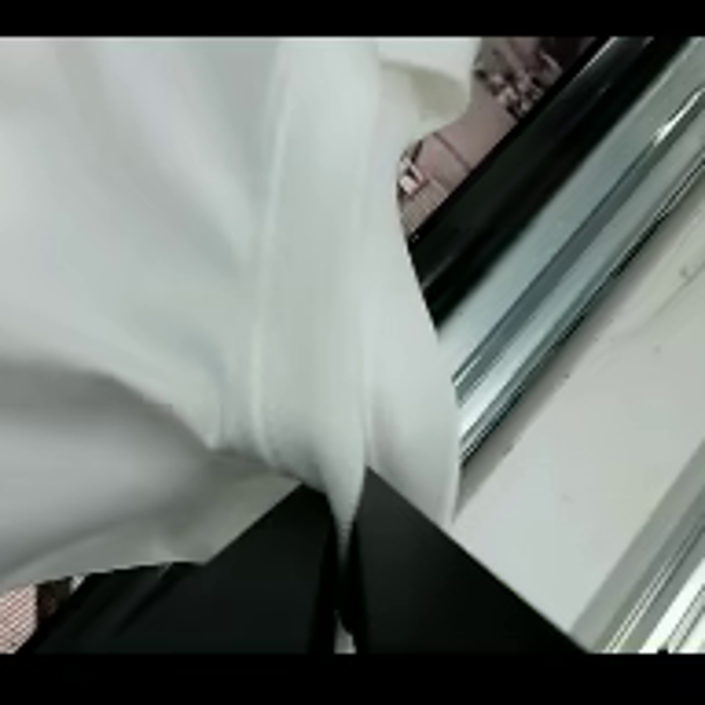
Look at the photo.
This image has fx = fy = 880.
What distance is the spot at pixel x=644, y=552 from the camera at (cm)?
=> 31.2 centimetres
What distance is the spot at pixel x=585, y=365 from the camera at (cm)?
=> 30.6 centimetres
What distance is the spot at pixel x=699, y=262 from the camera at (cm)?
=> 32.7 centimetres
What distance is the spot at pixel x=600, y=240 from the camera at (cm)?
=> 31.1 centimetres
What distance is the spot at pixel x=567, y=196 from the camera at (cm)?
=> 30.6 centimetres
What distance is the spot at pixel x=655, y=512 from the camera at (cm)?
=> 31.5 centimetres
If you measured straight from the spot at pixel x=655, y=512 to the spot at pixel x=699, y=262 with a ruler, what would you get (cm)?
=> 9.2 centimetres
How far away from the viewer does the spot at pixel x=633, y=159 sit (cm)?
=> 31.8 centimetres
